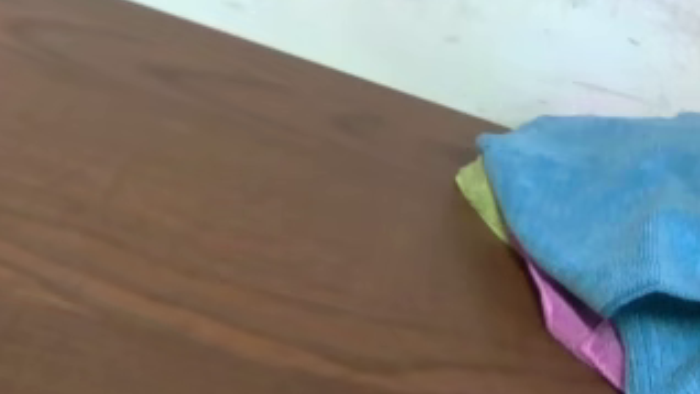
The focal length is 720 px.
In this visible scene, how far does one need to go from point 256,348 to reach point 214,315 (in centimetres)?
2.7

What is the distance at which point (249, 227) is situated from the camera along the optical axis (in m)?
0.398

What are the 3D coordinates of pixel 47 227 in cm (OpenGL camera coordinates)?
(-14.8, -1.6, -35.0)

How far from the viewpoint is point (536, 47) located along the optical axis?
23.73 inches

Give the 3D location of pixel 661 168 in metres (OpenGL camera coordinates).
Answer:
(0.193, 0.017, -0.444)

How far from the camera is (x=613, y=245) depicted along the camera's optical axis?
15.45 inches

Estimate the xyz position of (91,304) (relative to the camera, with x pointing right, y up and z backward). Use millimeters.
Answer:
(-116, -49, -318)

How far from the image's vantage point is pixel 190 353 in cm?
31.1

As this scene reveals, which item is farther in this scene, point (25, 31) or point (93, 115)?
point (25, 31)

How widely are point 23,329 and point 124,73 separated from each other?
0.246 meters

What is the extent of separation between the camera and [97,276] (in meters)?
0.333

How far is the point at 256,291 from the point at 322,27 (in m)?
0.317

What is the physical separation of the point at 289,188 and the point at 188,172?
0.202ft

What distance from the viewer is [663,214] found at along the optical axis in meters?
0.391

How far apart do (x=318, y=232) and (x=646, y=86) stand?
34.9 centimetres

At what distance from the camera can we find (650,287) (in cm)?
35.4

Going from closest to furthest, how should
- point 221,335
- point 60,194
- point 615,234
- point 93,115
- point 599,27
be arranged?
point 221,335
point 60,194
point 615,234
point 93,115
point 599,27

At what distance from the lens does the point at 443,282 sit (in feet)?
1.346

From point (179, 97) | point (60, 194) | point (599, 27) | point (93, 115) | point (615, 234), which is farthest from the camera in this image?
point (599, 27)

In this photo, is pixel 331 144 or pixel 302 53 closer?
pixel 331 144

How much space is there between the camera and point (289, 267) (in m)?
0.381

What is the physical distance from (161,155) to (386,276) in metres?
0.153

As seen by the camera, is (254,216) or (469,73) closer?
(254,216)
